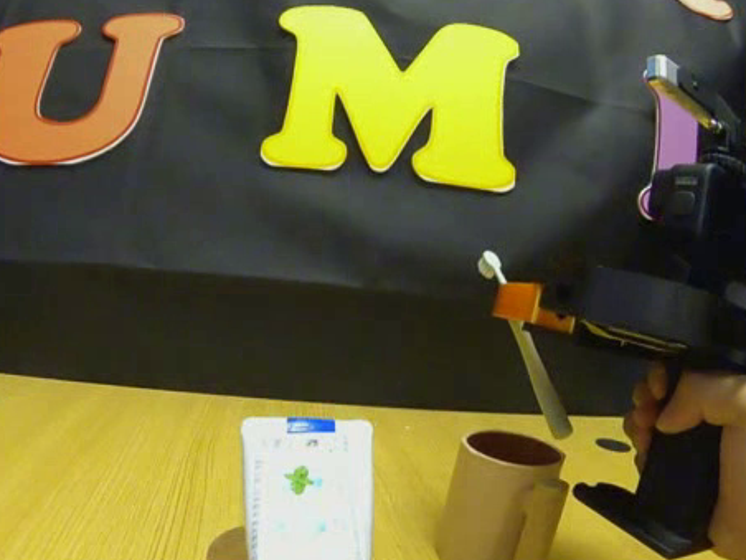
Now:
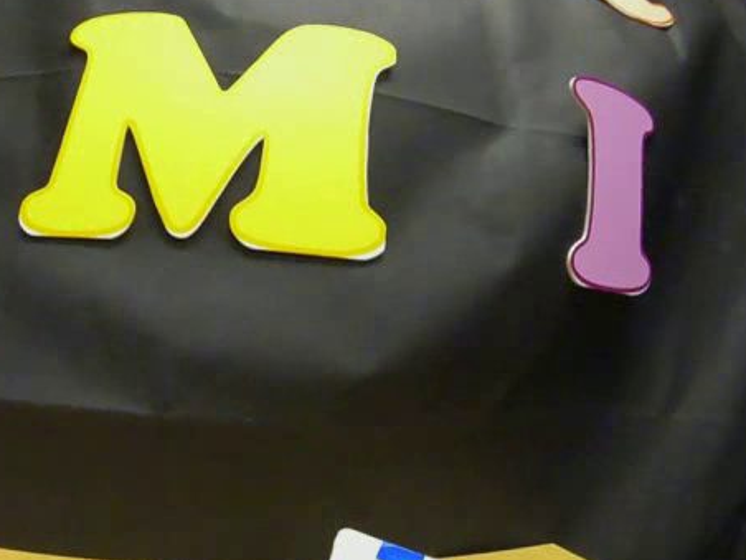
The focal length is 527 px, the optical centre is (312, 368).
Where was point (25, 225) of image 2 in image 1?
[266, 158]
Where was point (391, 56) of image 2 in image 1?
[516, 50]
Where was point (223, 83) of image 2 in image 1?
[401, 66]
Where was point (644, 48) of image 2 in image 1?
[707, 38]
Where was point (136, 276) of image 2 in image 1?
[349, 196]
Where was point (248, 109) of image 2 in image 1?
[420, 86]
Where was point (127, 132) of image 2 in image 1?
[336, 97]
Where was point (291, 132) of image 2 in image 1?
[451, 104]
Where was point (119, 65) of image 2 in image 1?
[322, 47]
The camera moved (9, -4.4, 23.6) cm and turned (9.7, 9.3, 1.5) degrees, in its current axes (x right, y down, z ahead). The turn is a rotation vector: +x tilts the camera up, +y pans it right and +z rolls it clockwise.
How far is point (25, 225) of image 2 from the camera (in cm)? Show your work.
Same point in image 1: (266, 158)
Lens distortion: too large to triangulate
Depth by eye ≈ 40.3 cm
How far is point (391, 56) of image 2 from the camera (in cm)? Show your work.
Same point in image 1: (516, 50)
Lens distortion: too large to triangulate
Depth by eye ≈ 47.3 cm
